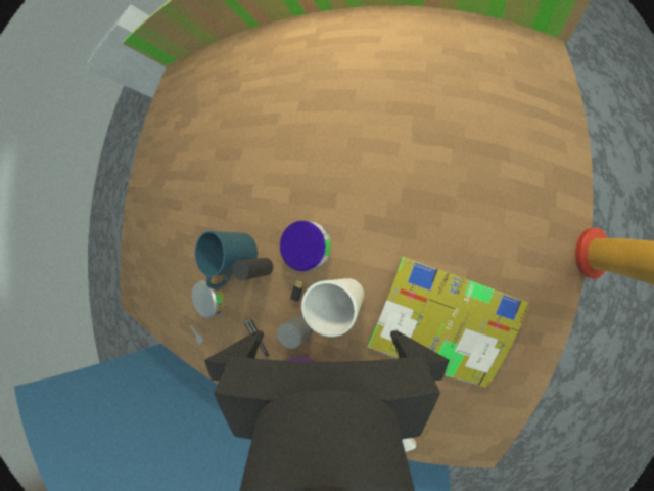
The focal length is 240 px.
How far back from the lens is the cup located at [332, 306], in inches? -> The depth is 15.2 inches.
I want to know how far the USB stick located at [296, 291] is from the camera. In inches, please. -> Estimated at 16.7 inches.
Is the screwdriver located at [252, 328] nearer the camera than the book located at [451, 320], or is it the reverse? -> The book is closer to the camera.
